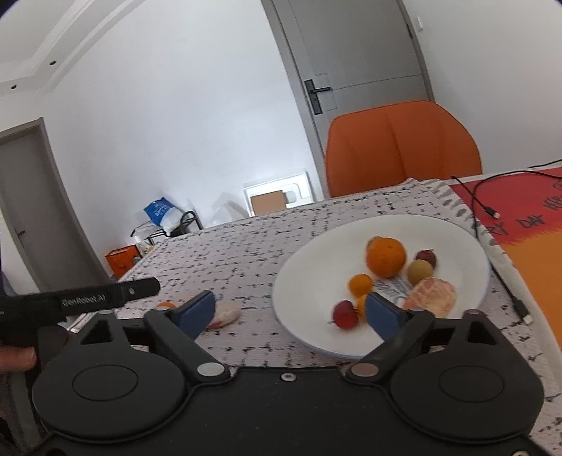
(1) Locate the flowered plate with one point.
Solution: No flowered plate visible
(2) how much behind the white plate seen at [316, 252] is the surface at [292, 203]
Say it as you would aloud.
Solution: One hundred fifty-one centimetres
